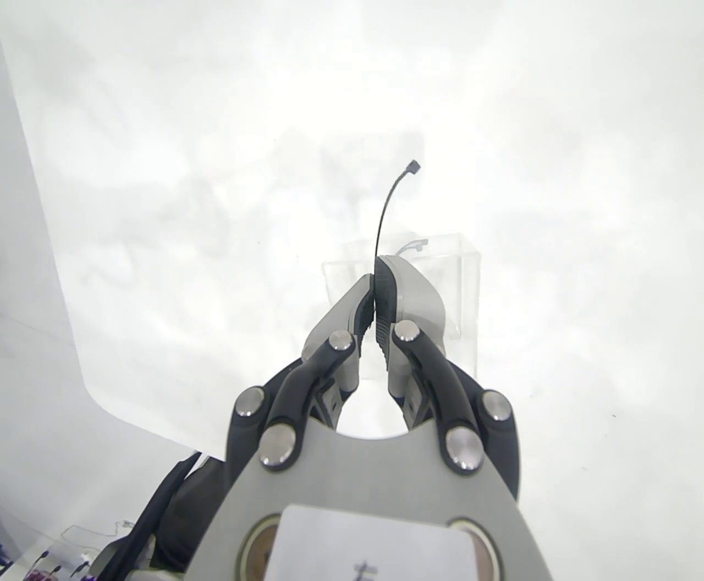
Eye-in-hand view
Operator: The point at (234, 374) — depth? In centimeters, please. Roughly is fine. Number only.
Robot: 26
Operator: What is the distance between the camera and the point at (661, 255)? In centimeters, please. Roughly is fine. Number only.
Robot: 16
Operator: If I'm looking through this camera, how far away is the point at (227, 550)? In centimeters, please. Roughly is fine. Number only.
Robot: 5
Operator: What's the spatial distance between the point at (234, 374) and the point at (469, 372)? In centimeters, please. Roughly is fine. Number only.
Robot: 24
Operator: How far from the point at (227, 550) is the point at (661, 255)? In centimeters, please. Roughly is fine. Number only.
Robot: 25
